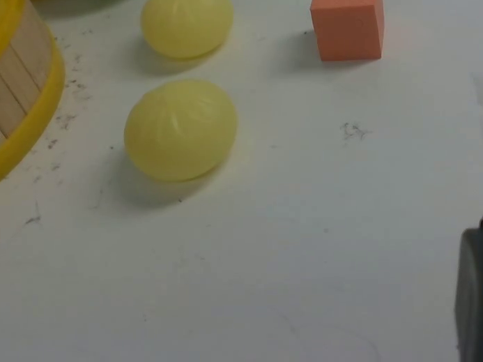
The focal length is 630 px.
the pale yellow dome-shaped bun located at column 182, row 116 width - 54 mm.
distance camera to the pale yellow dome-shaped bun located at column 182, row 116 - 290 mm.
